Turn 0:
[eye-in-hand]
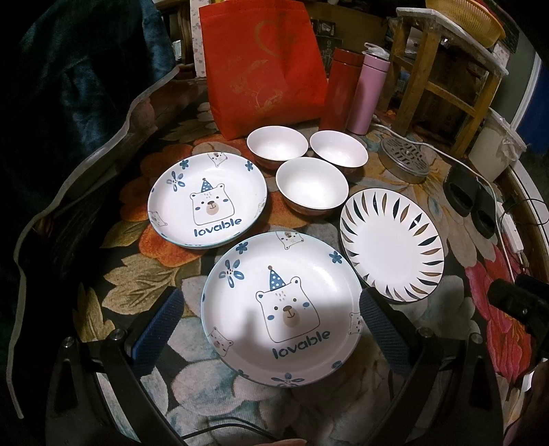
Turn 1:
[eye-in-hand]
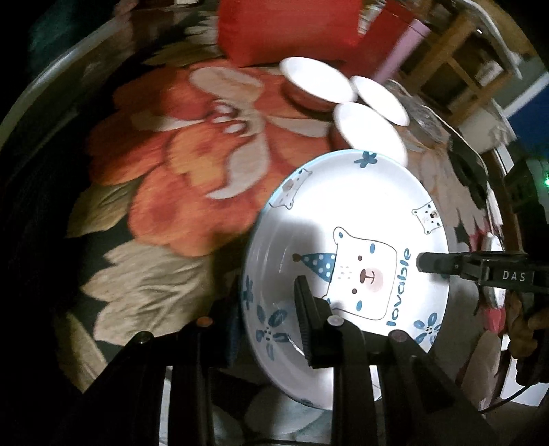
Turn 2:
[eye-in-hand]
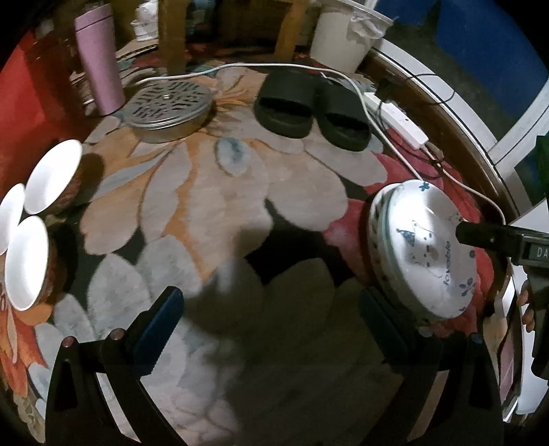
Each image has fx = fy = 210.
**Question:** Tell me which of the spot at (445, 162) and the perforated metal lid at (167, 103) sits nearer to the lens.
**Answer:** the perforated metal lid at (167, 103)

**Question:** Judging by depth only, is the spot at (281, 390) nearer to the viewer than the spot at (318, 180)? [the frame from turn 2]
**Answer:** yes

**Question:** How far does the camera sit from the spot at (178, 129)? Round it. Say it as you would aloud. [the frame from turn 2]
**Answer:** twenty-four centimetres

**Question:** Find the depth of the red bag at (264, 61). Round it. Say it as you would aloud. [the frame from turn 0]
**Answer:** thirty centimetres

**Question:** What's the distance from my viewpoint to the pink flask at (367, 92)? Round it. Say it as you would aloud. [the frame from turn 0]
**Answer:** thirty-nine centimetres

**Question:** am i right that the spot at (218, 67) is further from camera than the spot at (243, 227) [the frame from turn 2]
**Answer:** yes

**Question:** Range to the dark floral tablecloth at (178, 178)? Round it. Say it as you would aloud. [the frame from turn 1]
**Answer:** nineteen centimetres

